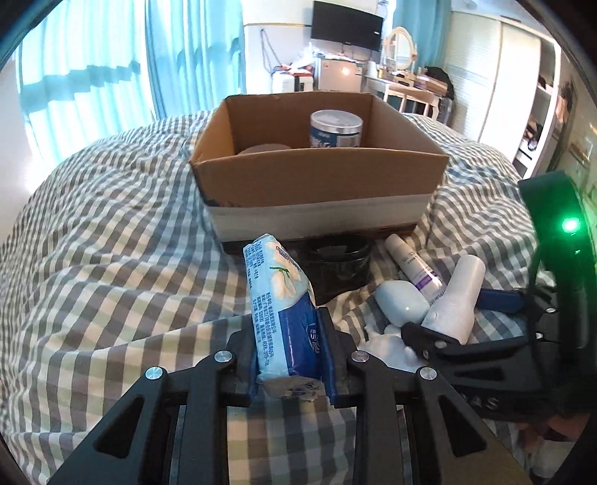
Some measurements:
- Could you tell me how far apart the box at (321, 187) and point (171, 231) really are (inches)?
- The distance is about 6.2in.
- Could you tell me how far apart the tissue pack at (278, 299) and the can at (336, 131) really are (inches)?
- The distance is about 8.1in.
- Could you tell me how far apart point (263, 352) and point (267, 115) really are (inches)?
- The distance is about 12.0in.
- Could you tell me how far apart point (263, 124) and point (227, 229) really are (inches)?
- The distance is about 7.4in.
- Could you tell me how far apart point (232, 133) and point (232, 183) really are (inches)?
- The distance is about 7.2in.
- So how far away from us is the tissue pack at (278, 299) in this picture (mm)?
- Roughly 92mm from the viewpoint.
